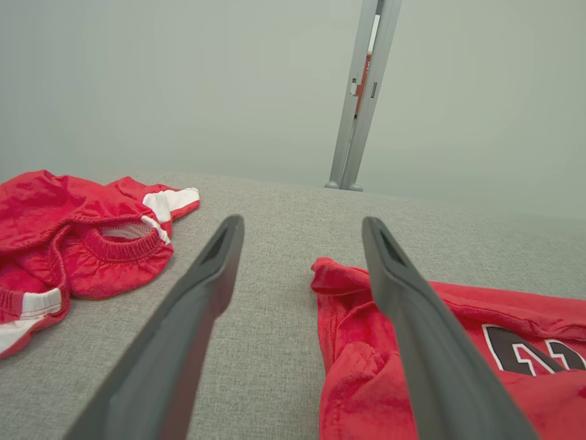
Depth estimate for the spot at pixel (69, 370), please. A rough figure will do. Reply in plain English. It's about 189 mm away.
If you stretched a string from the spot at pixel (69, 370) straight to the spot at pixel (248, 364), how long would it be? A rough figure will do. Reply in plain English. The distance is about 115 mm.
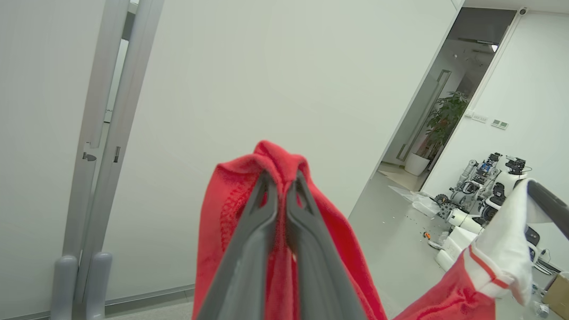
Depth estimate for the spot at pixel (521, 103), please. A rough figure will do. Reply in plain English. It's about 2837 mm away.
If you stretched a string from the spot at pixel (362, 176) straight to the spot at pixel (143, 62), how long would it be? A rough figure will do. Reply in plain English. The distance is about 914 mm.
